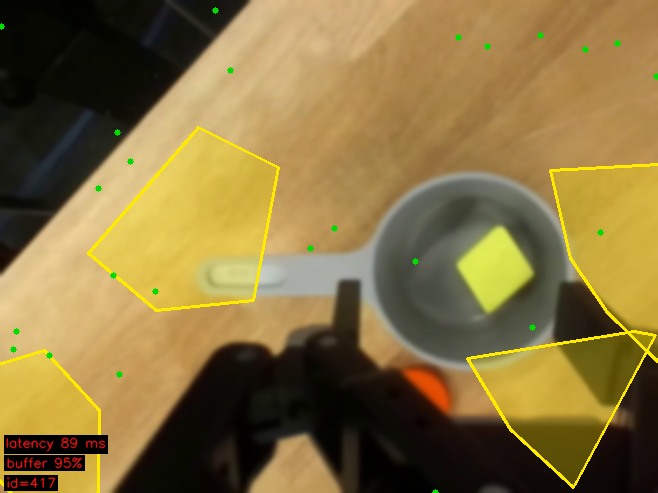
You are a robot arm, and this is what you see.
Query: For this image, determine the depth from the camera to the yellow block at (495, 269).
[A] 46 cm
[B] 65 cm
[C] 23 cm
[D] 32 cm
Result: [C]
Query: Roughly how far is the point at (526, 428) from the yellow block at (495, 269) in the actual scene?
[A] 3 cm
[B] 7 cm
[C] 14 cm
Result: [C]
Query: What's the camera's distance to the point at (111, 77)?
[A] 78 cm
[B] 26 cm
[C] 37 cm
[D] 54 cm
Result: [D]
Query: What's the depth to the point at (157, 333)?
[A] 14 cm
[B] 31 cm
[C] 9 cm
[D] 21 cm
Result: [B]
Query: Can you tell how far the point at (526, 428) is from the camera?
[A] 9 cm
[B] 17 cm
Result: [A]
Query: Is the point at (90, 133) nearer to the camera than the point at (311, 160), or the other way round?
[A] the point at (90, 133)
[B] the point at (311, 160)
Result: [B]
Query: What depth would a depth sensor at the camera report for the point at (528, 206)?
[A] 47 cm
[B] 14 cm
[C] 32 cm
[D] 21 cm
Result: [D]
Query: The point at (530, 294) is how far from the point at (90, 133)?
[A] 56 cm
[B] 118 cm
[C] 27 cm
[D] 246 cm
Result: [B]
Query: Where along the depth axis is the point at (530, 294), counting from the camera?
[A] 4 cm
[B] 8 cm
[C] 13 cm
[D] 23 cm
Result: [D]
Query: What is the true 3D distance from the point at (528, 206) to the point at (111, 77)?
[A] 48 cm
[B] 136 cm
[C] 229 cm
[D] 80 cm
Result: [A]
